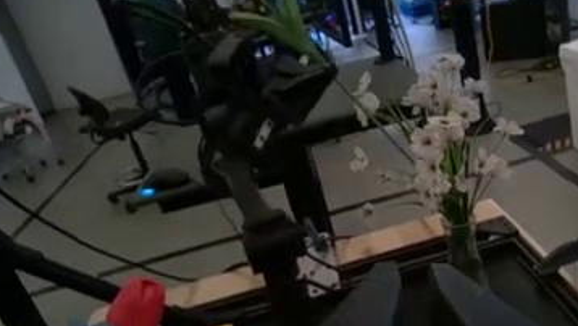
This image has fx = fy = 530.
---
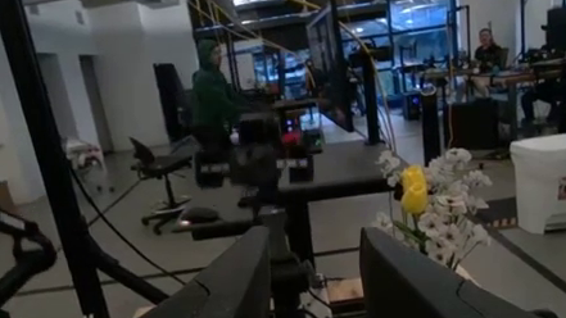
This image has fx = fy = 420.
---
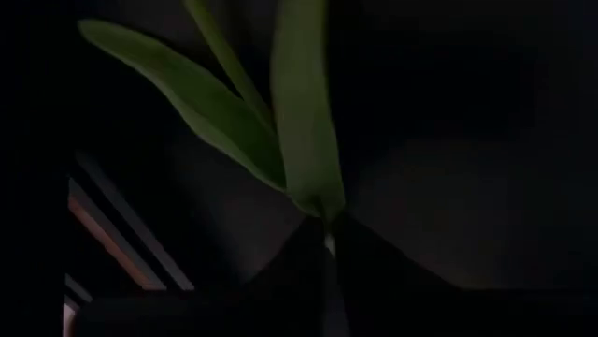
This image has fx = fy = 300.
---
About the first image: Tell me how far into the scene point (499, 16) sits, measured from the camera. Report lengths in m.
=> Somewhere near 4.75 metres.
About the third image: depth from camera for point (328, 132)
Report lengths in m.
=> Its depth is about 0.10 metres.
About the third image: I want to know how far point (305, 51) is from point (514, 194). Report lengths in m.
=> That's roughly 0.10 metres.
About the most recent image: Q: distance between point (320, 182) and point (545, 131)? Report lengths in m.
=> Around 0.08 metres.
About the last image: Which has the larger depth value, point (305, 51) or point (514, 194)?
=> Point (514, 194) lies farther out.
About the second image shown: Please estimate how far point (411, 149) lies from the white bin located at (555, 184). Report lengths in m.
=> Approximately 2.13 metres.
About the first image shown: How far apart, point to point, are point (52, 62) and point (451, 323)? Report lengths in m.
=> The distance is about 6.63 metres.
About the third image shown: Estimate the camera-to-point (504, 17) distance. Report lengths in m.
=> It's 0.08 metres away.
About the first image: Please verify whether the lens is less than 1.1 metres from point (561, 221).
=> no
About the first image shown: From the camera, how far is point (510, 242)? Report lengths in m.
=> Its depth is about 0.78 metres.
